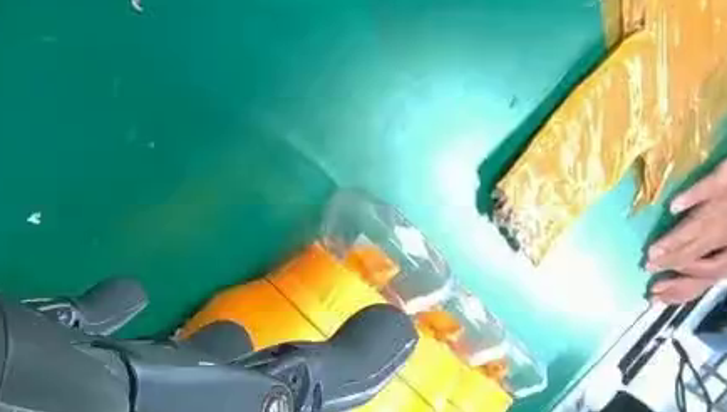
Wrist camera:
**Determine whether the spot at 226,144 or the spot at 25,4 is closer to the camera. Use a full sentence.**
Between the spot at 226,144 and the spot at 25,4, the lens is nearest to the spot at 25,4.

**Let me know the depth of the spot at 216,228. Use a full sentence.**
The spot at 216,228 has a depth from the camera of 0.293 m.

**Which is the more faraway one, the spot at 267,310 or the spot at 618,2? Use a full sentence.**
Depth comparison of the spot at 267,310 and the spot at 618,2: the farther is the spot at 618,2.

**Can you see whether the spot at 555,20 or the spot at 129,163 is farther from the camera? Use a full sentence.**
Between the spot at 555,20 and the spot at 129,163, the more distant from the lens is the spot at 555,20.

**The spot at 618,2 and the spot at 555,20: distance? Use a full sentence.**
The spot at 555,20 lies at a distance from the spot at 618,2 of about 0.053 m.

